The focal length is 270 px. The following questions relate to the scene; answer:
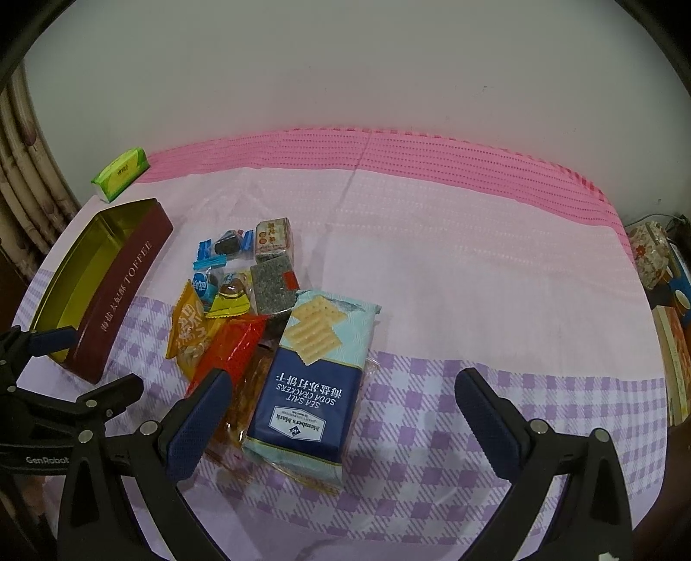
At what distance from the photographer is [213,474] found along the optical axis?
0.456 feet

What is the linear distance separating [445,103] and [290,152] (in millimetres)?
277

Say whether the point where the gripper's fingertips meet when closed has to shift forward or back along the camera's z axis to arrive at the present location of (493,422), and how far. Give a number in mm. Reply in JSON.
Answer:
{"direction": "back", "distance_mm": 59}

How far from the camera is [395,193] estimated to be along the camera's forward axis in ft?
0.999

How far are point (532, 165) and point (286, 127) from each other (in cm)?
46.1

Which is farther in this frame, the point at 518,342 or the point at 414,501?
the point at 518,342

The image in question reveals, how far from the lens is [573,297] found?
207mm

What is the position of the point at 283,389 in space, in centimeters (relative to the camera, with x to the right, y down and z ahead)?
(-3.3, 5.4, 13.8)

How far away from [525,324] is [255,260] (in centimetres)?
25.1

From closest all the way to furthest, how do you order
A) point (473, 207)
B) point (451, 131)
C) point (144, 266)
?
point (144, 266) → point (473, 207) → point (451, 131)

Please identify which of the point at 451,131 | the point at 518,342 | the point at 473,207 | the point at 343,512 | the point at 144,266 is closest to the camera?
the point at 343,512

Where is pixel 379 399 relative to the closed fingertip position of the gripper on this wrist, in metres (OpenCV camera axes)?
(0.024, 0.038, 0.043)

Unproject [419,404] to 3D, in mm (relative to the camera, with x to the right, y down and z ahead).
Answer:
(52, 78, 168)

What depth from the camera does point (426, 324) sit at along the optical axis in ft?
0.672

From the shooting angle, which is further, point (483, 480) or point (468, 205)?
point (468, 205)

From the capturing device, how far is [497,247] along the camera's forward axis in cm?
25.0

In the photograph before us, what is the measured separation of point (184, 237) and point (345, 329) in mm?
249

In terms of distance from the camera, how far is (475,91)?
0.307 metres

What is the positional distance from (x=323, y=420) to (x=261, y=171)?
35.1 centimetres

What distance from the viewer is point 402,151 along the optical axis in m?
0.369

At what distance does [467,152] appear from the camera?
36.2 centimetres

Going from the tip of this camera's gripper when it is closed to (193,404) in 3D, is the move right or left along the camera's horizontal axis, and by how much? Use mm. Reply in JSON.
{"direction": "left", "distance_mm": 53}

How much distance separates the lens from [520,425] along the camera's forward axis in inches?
2.44

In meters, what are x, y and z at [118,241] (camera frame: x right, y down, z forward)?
(-0.350, -0.078, 0.299)

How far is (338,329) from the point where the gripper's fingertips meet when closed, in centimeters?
3.6

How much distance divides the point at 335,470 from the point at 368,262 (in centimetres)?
17.6

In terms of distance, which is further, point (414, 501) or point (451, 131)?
point (451, 131)
